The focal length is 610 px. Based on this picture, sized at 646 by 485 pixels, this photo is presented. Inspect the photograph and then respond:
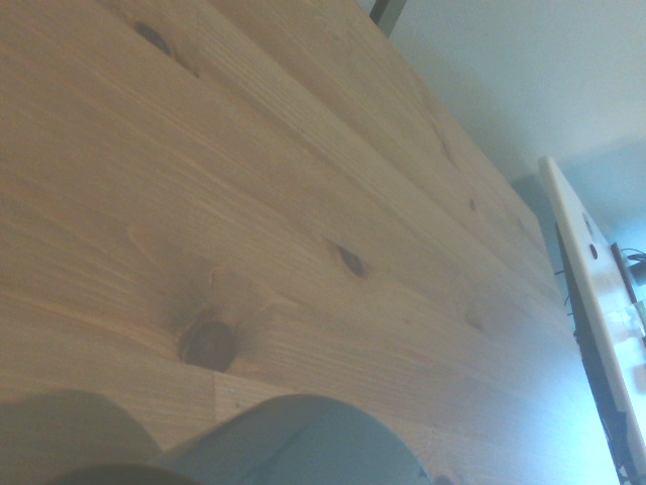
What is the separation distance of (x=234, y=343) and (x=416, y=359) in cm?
17.2

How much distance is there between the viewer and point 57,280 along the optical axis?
19.0 centimetres

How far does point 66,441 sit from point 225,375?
0.073 m

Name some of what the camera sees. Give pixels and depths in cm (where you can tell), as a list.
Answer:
- white panel (590,273): 105.5 cm
- mug (303,440)

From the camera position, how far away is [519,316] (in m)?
0.631

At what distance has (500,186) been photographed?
77.8 cm

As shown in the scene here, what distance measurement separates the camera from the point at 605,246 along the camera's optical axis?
1.332 meters

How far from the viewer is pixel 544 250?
87.1 centimetres

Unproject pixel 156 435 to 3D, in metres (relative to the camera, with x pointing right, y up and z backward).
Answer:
(-0.053, -0.061, -0.201)

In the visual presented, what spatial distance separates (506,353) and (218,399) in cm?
37.8

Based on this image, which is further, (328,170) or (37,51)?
(328,170)

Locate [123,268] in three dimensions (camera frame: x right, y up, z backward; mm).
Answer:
(-68, -6, -214)

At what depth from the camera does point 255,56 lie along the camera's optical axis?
13.84 inches

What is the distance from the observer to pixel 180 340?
22.4 centimetres

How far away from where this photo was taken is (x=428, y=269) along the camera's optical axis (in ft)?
1.521

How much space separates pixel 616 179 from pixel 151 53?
1198mm

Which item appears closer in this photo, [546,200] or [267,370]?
[267,370]

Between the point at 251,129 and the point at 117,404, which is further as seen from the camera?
the point at 251,129
